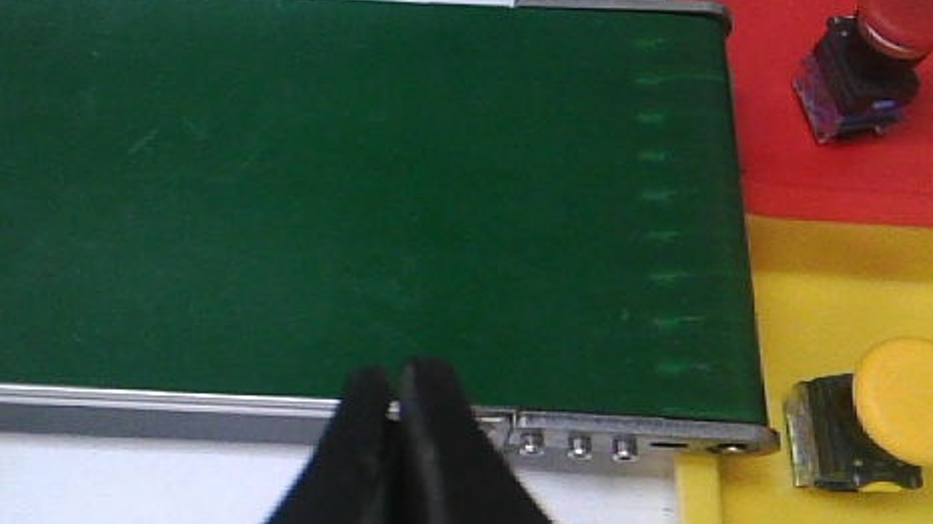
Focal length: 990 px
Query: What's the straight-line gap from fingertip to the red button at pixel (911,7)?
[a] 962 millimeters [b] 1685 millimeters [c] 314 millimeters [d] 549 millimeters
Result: [c] 314 millimeters
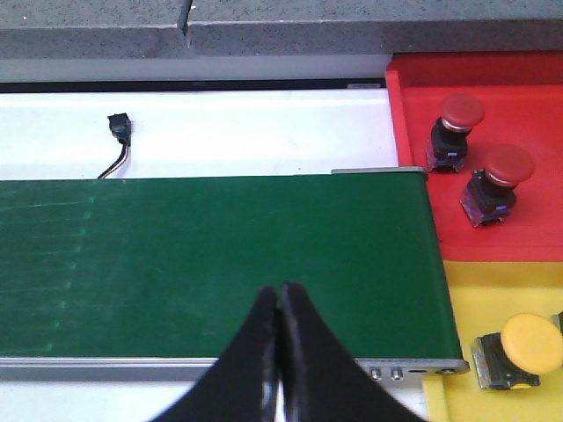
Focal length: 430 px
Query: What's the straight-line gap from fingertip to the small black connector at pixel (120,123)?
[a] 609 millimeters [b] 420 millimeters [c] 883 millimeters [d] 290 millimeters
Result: [b] 420 millimeters
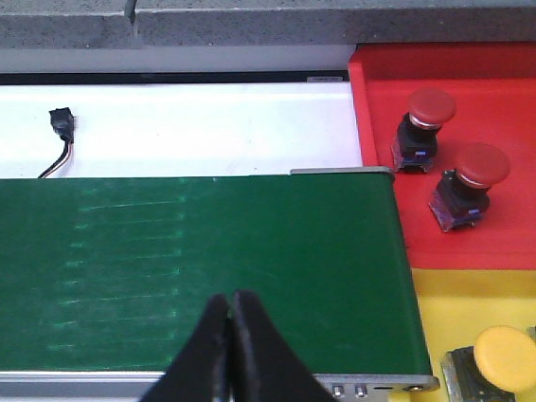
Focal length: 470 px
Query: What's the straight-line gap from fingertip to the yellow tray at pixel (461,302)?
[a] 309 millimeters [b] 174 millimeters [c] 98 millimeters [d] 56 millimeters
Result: [a] 309 millimeters
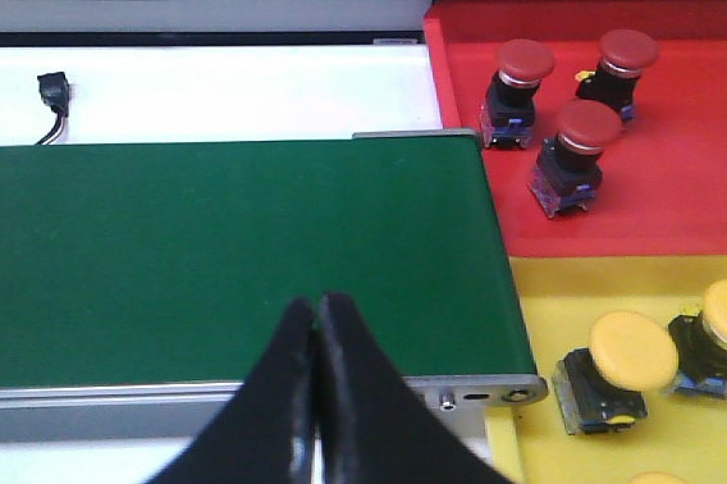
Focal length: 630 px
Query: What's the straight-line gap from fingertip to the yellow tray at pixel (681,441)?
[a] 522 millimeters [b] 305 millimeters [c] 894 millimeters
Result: [b] 305 millimeters
